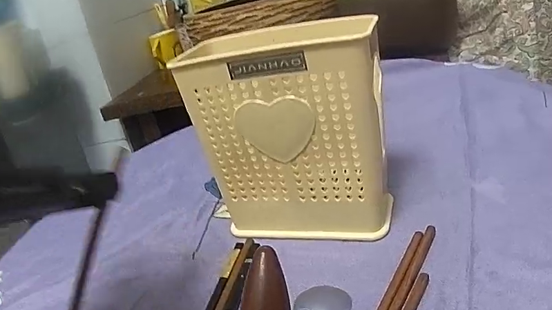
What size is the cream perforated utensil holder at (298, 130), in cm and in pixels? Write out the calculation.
Real span ≈ 16.8 cm
Opposite edges: (271, 27), (288, 236)
Span in the image = √((288 − 271)² + (236 − 27)²) = 210 px
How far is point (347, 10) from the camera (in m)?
0.718
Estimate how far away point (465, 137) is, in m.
0.404
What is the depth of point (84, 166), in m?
1.139
